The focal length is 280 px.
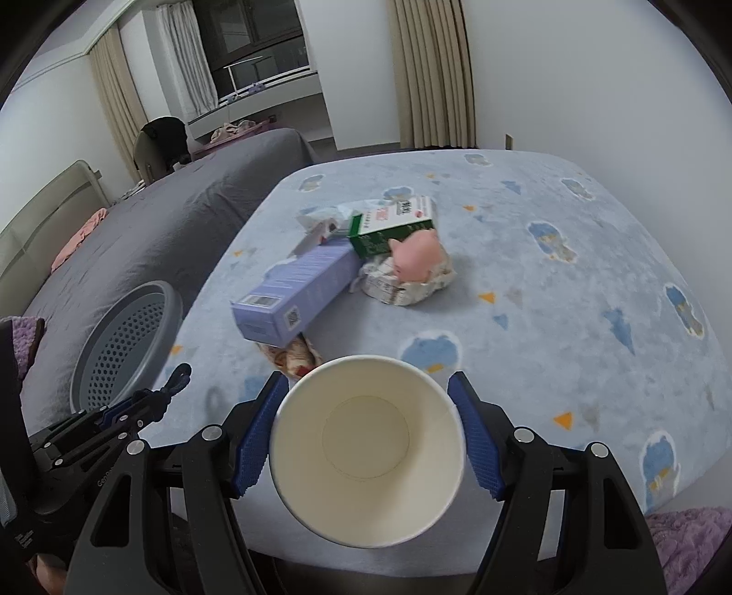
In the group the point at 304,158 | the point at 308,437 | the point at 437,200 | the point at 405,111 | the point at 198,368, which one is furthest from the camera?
the point at 405,111

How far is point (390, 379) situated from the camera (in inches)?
3.83

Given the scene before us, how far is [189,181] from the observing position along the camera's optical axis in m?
0.798

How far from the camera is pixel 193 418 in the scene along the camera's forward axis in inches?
8.28

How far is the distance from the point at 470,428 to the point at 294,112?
2.910m

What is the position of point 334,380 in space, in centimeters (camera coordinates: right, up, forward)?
(-1.2, -2.4, 9.6)

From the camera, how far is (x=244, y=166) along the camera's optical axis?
2.612 ft

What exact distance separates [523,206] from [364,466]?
0.399m

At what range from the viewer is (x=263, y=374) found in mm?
234

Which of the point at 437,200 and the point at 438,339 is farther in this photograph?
the point at 437,200

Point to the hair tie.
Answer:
(176, 377)

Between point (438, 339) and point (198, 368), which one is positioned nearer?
point (438, 339)

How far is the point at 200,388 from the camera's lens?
233 mm

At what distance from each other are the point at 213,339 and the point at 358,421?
0.236m

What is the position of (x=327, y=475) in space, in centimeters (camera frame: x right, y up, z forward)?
(-1.5, -6.2, 9.5)

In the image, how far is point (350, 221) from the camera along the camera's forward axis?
264 millimetres

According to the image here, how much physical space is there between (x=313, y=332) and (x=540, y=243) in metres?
0.281

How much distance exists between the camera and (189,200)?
2.039 ft
